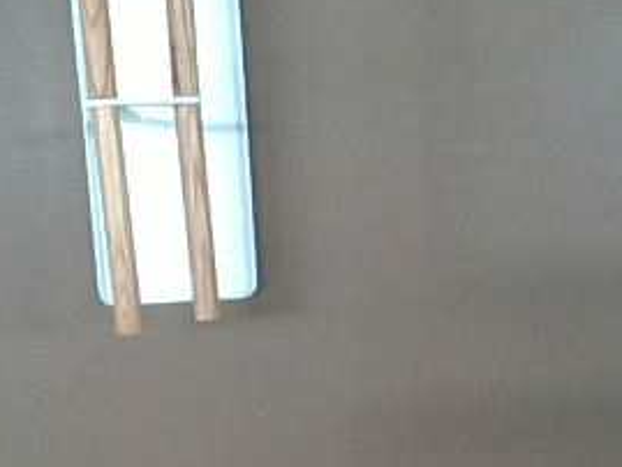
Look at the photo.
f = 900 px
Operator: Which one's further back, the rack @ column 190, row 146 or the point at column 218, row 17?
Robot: The point at column 218, row 17
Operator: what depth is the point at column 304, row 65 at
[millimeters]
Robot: 593 millimeters
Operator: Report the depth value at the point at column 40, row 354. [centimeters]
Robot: 59.8 centimeters
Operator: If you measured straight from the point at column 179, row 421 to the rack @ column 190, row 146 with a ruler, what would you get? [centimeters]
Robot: 20.5 centimeters
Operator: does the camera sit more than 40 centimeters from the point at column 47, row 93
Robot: Yes
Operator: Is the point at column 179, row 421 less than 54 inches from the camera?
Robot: Yes
